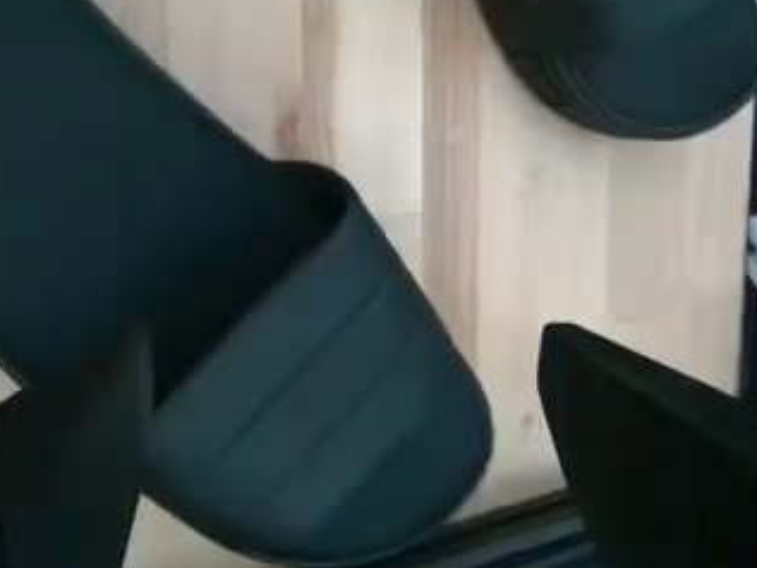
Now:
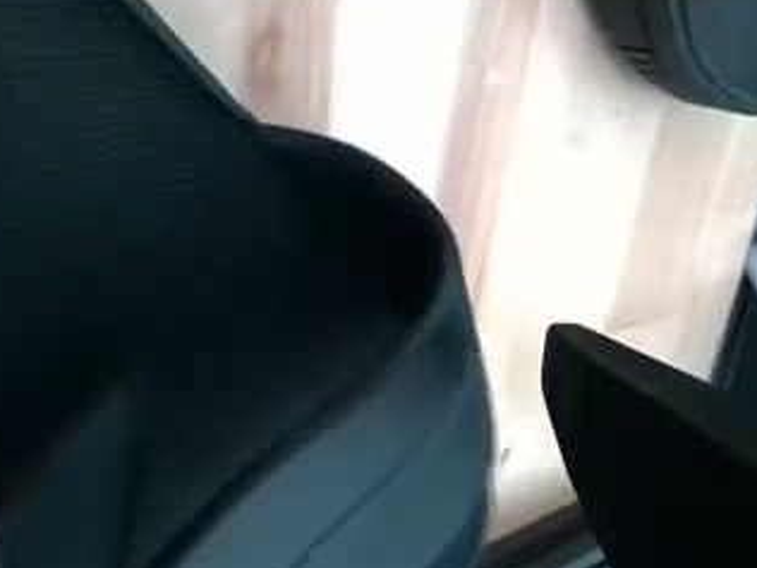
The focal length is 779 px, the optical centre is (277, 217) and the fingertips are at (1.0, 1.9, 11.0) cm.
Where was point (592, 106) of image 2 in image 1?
[545, 151]
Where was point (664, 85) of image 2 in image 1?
[591, 126]
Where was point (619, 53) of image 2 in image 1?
[552, 110]
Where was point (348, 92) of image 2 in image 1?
[346, 152]
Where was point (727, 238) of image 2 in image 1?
[714, 245]
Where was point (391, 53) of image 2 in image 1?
[372, 127]
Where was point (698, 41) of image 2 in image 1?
[593, 92]
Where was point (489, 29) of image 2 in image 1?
[443, 106]
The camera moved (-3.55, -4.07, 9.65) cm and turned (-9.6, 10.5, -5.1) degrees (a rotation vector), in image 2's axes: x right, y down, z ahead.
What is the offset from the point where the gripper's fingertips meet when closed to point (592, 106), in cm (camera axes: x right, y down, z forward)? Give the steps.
Same point in image 1: (545, 151)
Lens distortion: small
With the camera's turn undone = (545, 151) rotated by (9.6, -10.5, 5.1) degrees = (408, 40)
Disparity in x = 408 − 592 = -184 px
Pixels from centre = 408 − 277 = 131 px
Depth = (focal length × move right − pixels from centre × move ahead) / disparity = (779 × (-3.55) − 131 × 9.65) / (-184) = (-2765.45 − 1264.15) / (-184) = -4029.6 / (-184) = 21.9 cm
Right of the camera = (x − centre x) × depth / focal length = (592 − 277) × 21.9 / 779 = 8.9 cm
Down from the camera = (y − centre y) × depth / focal length = (106 − 217) × 21.9 / 779 = -3.1 cm
Offset = (right, down, depth) − fingertips = (8.9, -3.1, 21.9) − (1.0, 1.9, 11.0) = (7.9, -5.0, 10.9) cm
Between the fingers? no
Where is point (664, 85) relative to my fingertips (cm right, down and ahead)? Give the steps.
Same point in image 1: (591, 126)
Lens distortion: small
With the camera's turn undone = (591, 126) rotated by (9.6, -10.5, 5.1) degrees = (454, 20)
Disparity in x = 454 − 664 = -210 px
Pixels from centre = 454 − 277 = 177 px
Depth = (focal length × move right − pixels from centre × move ahead) / disparity = (779 × (-3.55) − 177 × 9.65) / (-210) = (-2765.45 − 1708.05) / (-210) = -4473.5 / (-210) = 21.3 cm
Right of the camera = (x − centre x) × depth / focal length = (664 − 277) × 21.3 / 779 = 10.6 cm
Down from the camera = (y − centre y) × depth / focal length = (85 − 217) × 21.3 / 779 = -3.6 cm
Offset = (right, down, depth) − fingertips = (10.6, -3.6, 21.3) − (1.0, 1.9, 11.0) = (9.6, -5.5, 10.3) cm
Between the fingers? no
